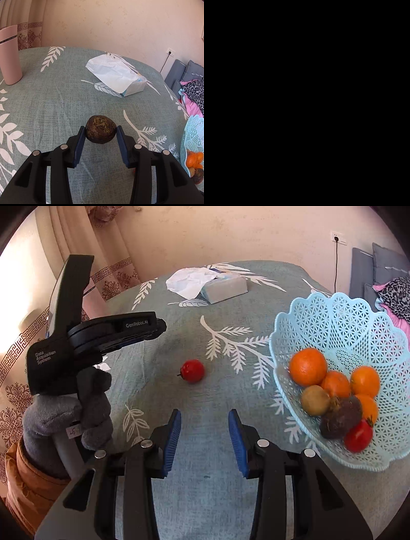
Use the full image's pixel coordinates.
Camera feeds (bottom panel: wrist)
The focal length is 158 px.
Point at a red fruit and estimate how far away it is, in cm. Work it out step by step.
Pixel: (192, 371)
Edge pixels: (182, 365), (203, 377)
Size in pixels = √((203 - 182)² + (377 - 365)²) = 24 px
Physical size ≈ 2.8 cm
Distance from the camera = focal length · physical size / size in pixels = 158 · 2.8 / 24 = 18.4 cm
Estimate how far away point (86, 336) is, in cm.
8.3
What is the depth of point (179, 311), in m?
0.300
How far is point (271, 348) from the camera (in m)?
0.131
